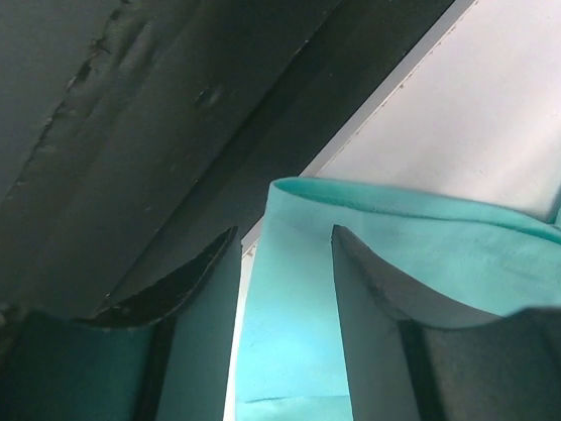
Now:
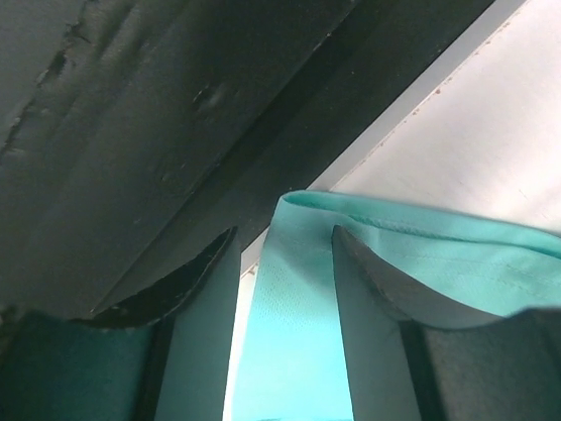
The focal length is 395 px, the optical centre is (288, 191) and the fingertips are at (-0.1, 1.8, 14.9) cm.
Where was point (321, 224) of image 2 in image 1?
[311, 209]
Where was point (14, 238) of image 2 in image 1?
[41, 227]
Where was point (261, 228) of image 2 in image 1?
[258, 216]
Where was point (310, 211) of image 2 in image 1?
[299, 196]
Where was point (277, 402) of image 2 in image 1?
[278, 381]
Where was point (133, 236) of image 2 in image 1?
[145, 223]
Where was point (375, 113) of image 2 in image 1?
[351, 107]
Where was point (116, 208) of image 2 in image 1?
[130, 197]
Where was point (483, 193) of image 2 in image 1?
[449, 174]
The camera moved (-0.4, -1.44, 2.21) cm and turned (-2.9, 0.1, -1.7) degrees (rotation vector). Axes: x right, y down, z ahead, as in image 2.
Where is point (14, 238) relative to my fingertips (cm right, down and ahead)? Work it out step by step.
Same point in image 1: (41, 227)
Lens distortion: small
With the camera's turn undone = (41, 227) rotated by (2.9, -0.1, 1.7) degrees = (40, 200)
Shift in y = 200 − 238 = -38 px
Pixels from centre = 200 − 191 = 9 px
Depth = (focal length × move down − pixels from centre × move ahead) ÷ shift = (395 × (-1.44) − 9 × 2.21) ÷ (-38) = (-568.8 − 19.89) ÷ (-38) = -588.69 ÷ (-38) = 15.5 cm
Right of the camera ≈ -10.9 cm
Down from the camera ≈ 1.9 cm
From the fingertips = (right, down, depth) − fingertips = (-10.9, 1.9, 15.5) − (-0.1, 1.8, 14.9) = (-10.8, 0.1, 0.6) cm
Would closing now pinch that exact spot? no
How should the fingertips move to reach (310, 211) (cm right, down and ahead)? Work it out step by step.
Same point in image 1: (299, 196)
Lens distortion: small
With the camera's turn undone = (299, 196) rotated by (2.9, -0.1, 1.7) degrees = (298, 176)
Shift in y = 176 − 211 = -35 px
Pixels from centre = 176 − 191 = -15 px
Depth = (focal length × move down − pixels from centre × move ahead) ÷ shift = (395 × (-1.44) − (-15) × 2.21) ÷ (-35) = (-568.8 − (-33.15)) ÷ (-35) = -535.65 ÷ (-35) = 15.3 cm
Right of the camera = (x − centre x) × depth ÷ focal length = (310 − 288) × 15.3 ÷ 395 = 0.9 cm
Down from the camera = (y − centre y) × depth ÷ focal length = (211 − 191) × 15.3 ÷ 395 = 0.8 cm
From the fingertips = (right, down, depth) − fingertips = (0.9, 0.8, 15.3) − (-0.1, 1.8, 14.9) = (1.0, -1.0, 0.4) cm
Would closing now pinch that exact spot? maybe
